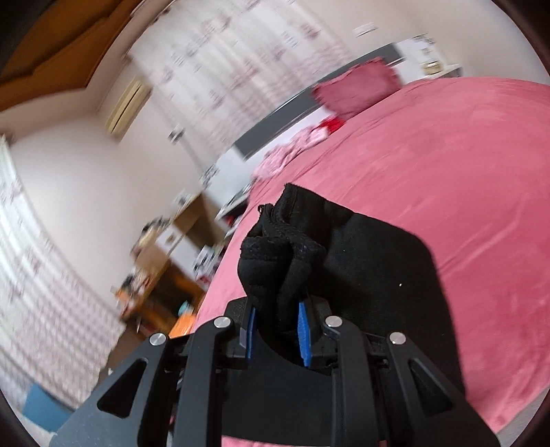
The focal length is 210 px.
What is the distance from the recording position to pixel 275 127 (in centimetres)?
171.5

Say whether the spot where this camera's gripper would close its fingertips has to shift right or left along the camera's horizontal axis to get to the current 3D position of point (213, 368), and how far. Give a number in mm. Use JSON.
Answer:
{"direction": "left", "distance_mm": 21}

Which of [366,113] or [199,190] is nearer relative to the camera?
[366,113]

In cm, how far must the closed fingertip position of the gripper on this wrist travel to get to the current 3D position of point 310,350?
6.4

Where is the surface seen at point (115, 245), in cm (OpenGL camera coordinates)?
(-153.4, -16.0, -159.5)

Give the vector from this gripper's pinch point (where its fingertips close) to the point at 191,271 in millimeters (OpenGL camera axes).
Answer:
(-699, -314, -1507)

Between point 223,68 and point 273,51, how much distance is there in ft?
1.582

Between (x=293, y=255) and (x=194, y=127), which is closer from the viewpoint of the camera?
(x=293, y=255)

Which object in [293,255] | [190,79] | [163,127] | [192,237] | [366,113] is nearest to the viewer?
[293,255]

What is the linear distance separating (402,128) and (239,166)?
1.528 metres

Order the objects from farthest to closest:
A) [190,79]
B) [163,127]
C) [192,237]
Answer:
[192,237], [163,127], [190,79]

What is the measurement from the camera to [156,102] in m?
1.673

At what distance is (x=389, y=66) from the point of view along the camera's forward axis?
3.942ft

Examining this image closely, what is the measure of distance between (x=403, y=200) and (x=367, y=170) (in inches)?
10.04

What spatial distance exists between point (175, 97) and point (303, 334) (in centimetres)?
228.0

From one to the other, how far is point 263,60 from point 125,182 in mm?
1918

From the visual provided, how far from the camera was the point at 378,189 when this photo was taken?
52.2 cm

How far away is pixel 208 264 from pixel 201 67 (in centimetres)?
183.3

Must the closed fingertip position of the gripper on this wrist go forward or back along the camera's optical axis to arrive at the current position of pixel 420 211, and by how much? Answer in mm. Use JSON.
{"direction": "forward", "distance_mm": 233}

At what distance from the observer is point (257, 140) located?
1.793m

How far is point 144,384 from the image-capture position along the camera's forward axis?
0.042 metres

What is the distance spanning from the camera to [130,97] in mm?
1529

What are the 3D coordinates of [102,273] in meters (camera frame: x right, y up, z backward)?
(-1.531, -0.392, -1.375)

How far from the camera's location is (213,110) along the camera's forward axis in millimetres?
1700

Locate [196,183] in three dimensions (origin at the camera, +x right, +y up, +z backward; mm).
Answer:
(-877, 510, -2192)

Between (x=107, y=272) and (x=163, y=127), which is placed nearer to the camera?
(x=107, y=272)

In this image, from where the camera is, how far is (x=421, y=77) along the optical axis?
3.948 ft
